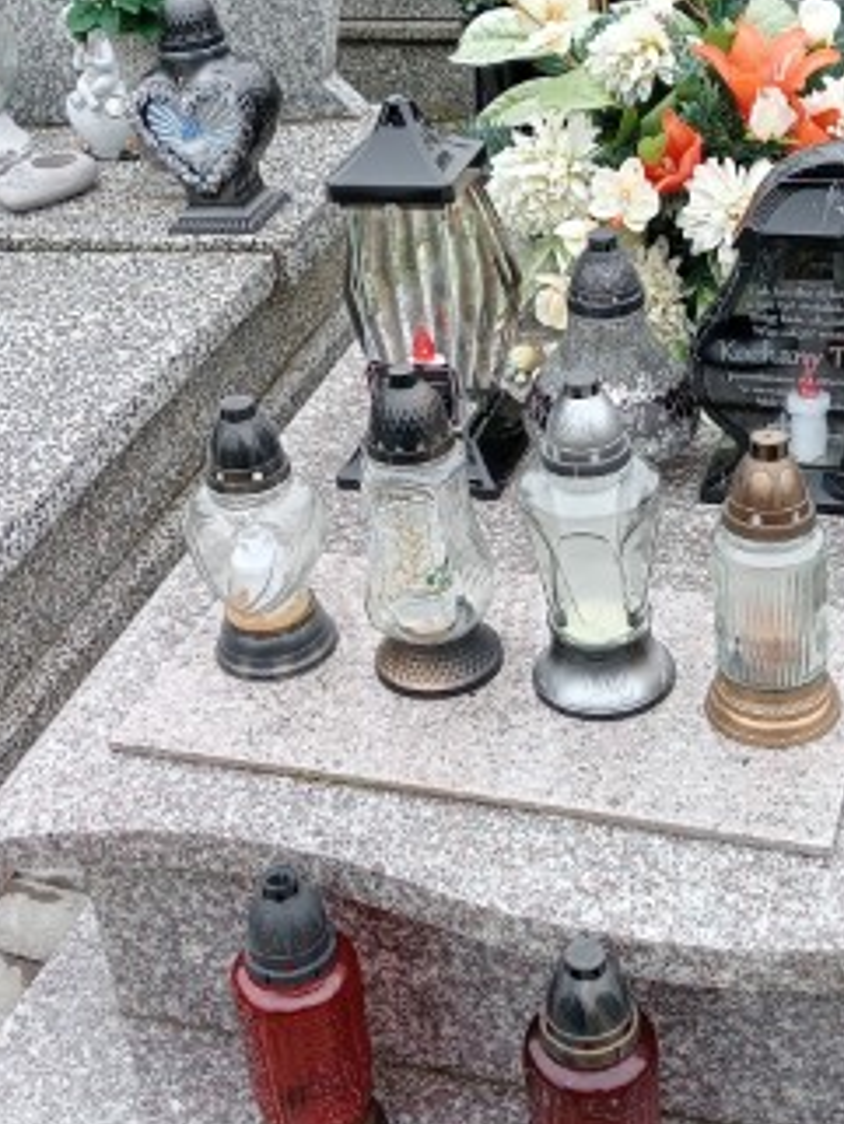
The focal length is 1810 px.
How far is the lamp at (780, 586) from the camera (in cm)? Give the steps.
Opposite edges: (772, 426), (772, 748)
True size ≈ 27.8 cm
Apparent size = 748 − 426 = 322 px
Distance = focal length × true size ÷ apparent size = 1810 × 27.8 ÷ 322 = 156.3 cm
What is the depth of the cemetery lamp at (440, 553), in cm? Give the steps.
Opposite edges: (396, 370), (444, 698)
True size ≈ 30.6 cm
Apparent size = √((444 − 396)² + (698 − 370)²) = 331 px
Distance = focal length × true size ÷ apparent size = 1810 × 30.6 ÷ 331 = 167.3 cm
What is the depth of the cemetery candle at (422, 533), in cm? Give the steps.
Opposite edges: (397, 370), (445, 698)
True size ≈ 30.6 cm
Apparent size = √((445 − 397)² + (698 − 370)²) = 331 px
Distance = focal length × true size ÷ apparent size = 1810 × 30.6 ÷ 331 = 167.3 cm
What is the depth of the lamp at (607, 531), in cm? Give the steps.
Opposite edges: (578, 384), (607, 722)
True size ≈ 30.3 cm
Apparent size = √((607 − 578)² + (722 − 384)²) = 339 px
Distance = focal length × true size ÷ apparent size = 1810 × 30.3 ÷ 339 = 161.8 cm
